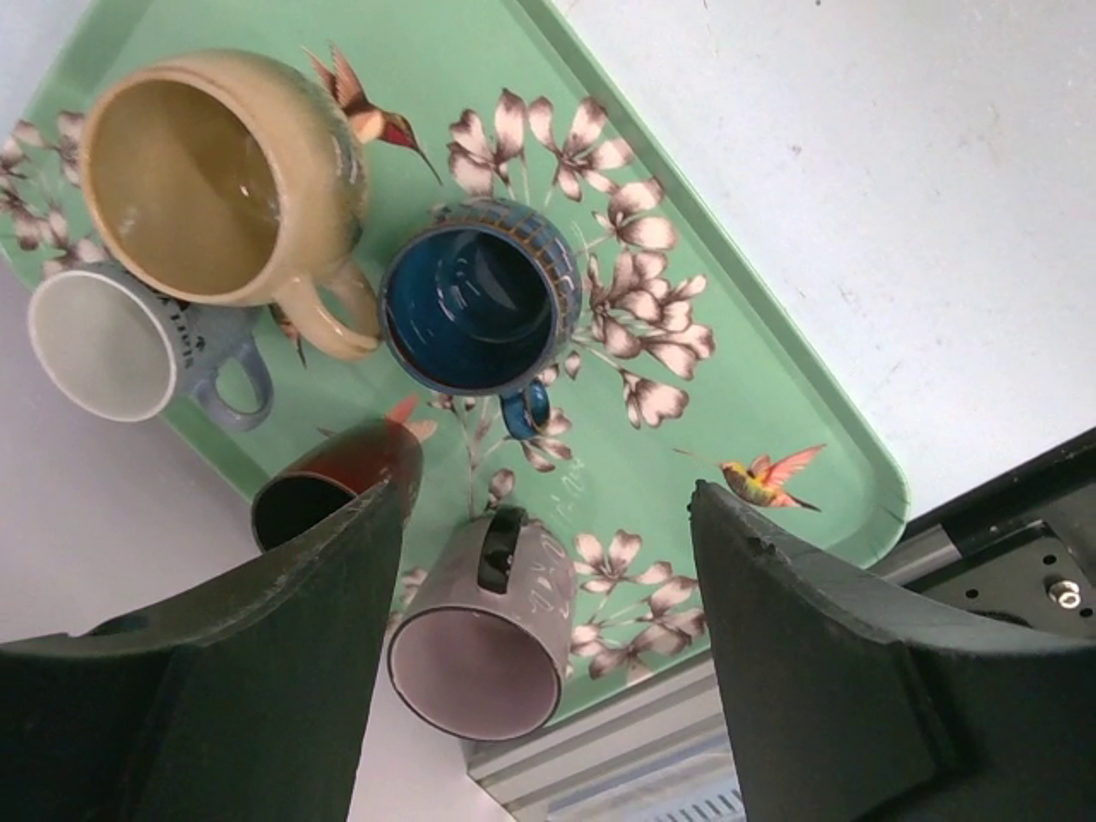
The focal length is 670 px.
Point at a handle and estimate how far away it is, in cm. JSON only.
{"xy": [230, 418], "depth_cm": 31.1}
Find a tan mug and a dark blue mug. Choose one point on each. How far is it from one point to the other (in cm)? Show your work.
Tan mug: pixel (226, 180), depth ≈ 31.1 cm
Dark blue mug: pixel (482, 295), depth ≈ 33.5 cm
Difference across the image ≈ 12.7 cm
Depth difference = 33.5 - 31.1 = 2.4 cm
Straight-line distance = sqrt(difference across the image^2 + depth difference^2) = sqrt(12.7^2 + 2.4^2) = 12.9 cm
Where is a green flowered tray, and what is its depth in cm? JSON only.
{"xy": [687, 358], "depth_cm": 33.3}
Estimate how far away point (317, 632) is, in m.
0.10
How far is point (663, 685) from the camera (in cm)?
42.2
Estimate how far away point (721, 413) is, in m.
0.34
